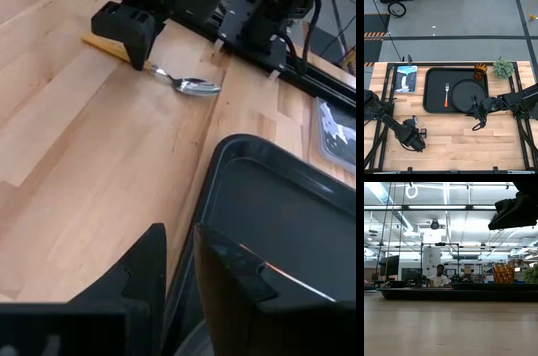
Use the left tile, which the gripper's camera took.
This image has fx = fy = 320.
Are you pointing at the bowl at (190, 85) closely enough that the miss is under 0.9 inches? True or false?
false
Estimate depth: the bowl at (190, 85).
about 17.0 inches
